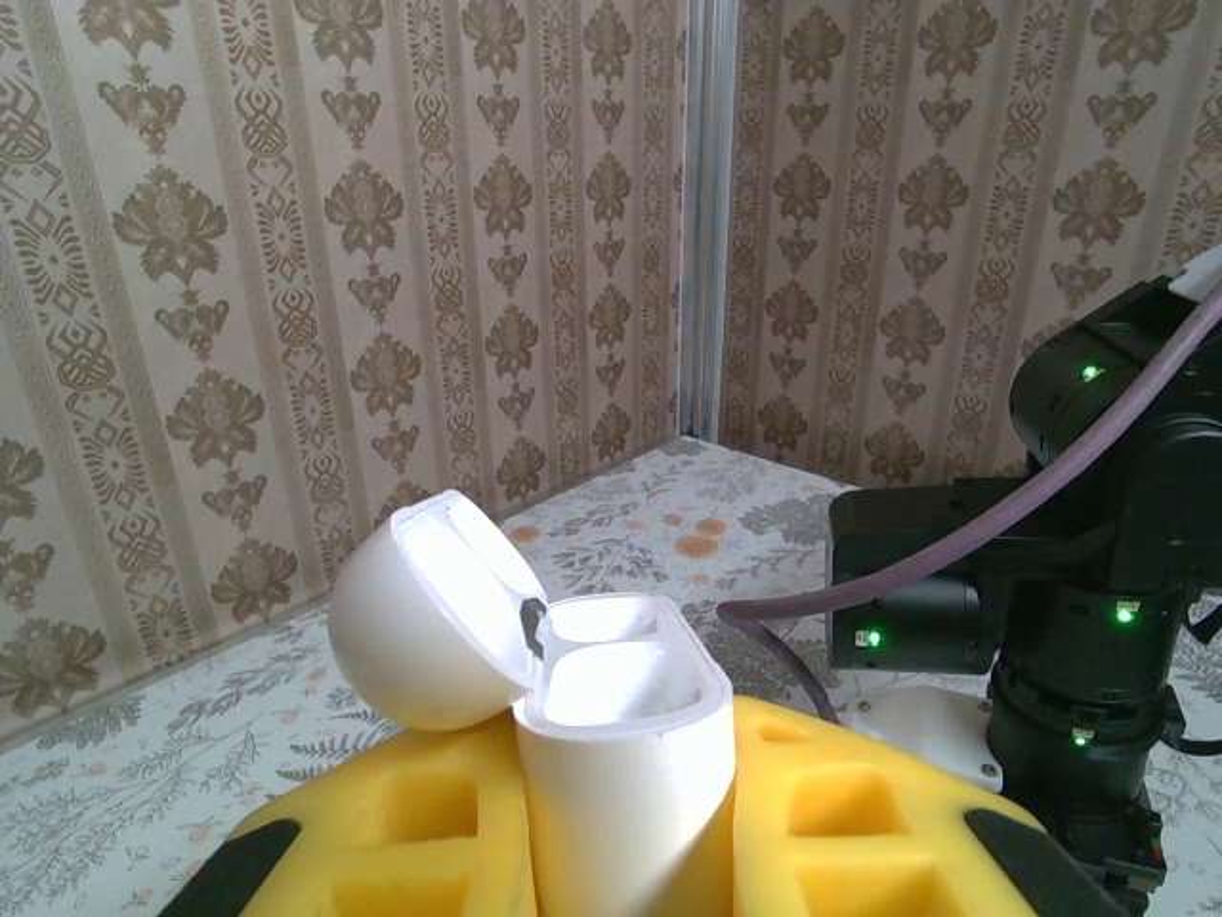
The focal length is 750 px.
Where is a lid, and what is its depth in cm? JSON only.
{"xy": [434, 597], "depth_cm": 6.2}
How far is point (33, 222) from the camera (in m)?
0.432
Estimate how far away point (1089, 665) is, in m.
0.268
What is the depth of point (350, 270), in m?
0.586
